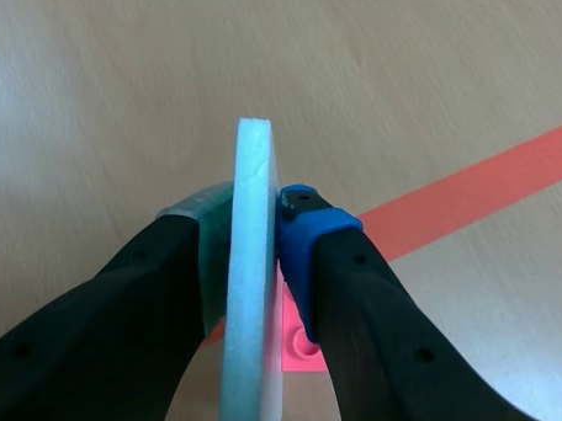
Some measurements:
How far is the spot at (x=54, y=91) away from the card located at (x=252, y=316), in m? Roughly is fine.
0.15 meters.

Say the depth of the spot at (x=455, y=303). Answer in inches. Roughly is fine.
7 inches.

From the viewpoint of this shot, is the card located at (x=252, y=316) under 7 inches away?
Yes.

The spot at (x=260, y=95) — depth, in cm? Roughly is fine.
19 centimeters.

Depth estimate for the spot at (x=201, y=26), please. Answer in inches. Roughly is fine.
8 inches.

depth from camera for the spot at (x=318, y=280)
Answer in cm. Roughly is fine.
10 centimeters.

